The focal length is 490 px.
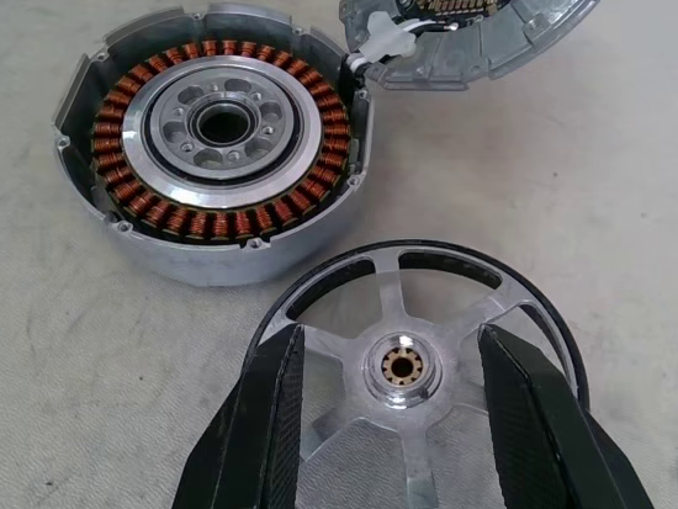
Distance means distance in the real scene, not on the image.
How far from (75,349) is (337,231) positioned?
3.04 inches

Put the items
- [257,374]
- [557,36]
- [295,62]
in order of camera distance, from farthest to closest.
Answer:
[295,62] → [557,36] → [257,374]

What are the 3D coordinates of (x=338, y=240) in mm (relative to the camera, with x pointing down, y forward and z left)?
(-4, 153, 0)

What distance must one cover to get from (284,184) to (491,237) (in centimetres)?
7.1

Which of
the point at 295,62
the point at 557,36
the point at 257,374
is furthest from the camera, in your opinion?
the point at 295,62

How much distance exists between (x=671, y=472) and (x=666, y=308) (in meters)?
0.050

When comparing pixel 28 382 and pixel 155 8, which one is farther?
pixel 155 8

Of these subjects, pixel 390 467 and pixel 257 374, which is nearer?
pixel 257 374

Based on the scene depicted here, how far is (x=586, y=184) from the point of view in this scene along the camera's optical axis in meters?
0.175

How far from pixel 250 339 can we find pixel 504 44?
100mm

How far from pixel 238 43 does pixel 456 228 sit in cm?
9.5

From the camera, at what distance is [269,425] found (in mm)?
68

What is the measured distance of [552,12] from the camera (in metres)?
0.115

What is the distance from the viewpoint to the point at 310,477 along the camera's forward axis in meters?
0.119

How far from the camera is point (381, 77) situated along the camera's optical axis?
0.140m

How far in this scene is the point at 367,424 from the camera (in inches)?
4.88

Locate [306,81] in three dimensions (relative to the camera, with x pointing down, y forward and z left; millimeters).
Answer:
(-54, 155, 10)

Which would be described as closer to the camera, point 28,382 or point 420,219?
point 28,382

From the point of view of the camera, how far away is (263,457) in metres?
0.063

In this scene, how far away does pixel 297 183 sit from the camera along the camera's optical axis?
0.452 feet

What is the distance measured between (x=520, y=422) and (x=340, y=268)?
7.0cm

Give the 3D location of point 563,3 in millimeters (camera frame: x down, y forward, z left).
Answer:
(-58, 114, -52)

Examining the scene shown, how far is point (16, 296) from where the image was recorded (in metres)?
0.134
